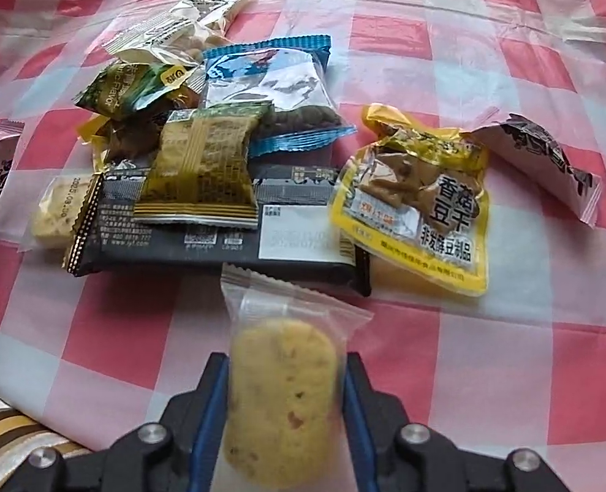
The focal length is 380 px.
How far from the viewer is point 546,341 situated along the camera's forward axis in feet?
0.449

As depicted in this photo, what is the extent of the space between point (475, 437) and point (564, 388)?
0.158 feet

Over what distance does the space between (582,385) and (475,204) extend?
0.324ft

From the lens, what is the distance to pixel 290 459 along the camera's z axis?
9.8 centimetres

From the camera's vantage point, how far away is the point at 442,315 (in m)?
0.147

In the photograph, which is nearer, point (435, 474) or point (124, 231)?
point (435, 474)

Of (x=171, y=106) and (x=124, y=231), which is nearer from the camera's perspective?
(x=124, y=231)

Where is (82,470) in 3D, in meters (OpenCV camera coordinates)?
(-0.049, 0.050, 0.063)

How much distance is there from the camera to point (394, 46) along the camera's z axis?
0.740 ft

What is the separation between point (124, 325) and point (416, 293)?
0.130 m

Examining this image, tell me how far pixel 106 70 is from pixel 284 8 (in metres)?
0.154

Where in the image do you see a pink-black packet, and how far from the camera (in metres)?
(543, 160), 0.155 metres

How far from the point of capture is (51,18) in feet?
0.991

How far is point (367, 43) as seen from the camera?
0.750 ft

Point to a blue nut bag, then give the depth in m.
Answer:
(273, 81), 0.185 m

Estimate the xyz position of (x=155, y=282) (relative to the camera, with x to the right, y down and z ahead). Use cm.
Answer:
(-6.7, 1.6, 16.3)

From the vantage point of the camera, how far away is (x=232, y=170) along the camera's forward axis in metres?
0.146

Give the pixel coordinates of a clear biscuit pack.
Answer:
(56, 209)

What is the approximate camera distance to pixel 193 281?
0.531 ft

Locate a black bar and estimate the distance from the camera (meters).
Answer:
(218, 234), 0.148 meters

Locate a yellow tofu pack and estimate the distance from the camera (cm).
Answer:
[421, 204], 15.9 cm

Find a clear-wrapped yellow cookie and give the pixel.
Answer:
(280, 406)

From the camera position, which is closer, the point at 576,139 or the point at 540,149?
the point at 540,149
